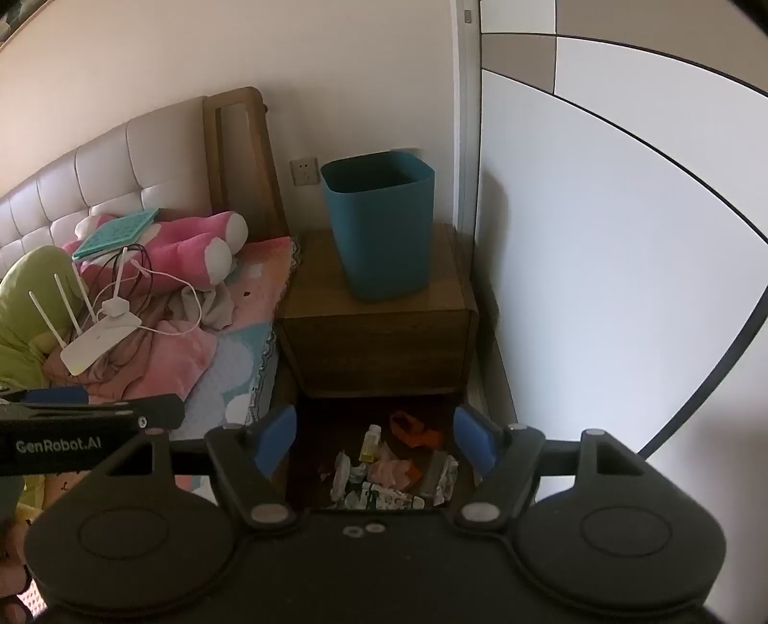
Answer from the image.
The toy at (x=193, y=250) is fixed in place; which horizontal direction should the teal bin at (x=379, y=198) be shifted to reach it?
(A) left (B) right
(A)
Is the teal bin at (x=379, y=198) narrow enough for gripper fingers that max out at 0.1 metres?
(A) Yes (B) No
(B)
